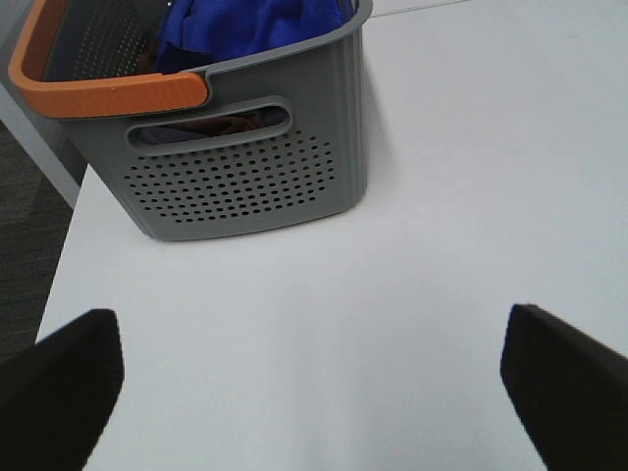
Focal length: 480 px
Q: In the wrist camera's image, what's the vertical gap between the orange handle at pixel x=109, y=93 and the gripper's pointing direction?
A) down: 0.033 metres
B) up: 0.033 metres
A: B)
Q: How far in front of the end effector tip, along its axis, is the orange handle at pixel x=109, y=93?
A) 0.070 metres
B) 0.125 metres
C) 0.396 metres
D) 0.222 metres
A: D)
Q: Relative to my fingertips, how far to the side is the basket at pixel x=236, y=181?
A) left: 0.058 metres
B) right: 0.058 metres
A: A)
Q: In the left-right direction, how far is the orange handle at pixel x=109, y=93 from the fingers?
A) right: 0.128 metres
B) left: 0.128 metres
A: B)
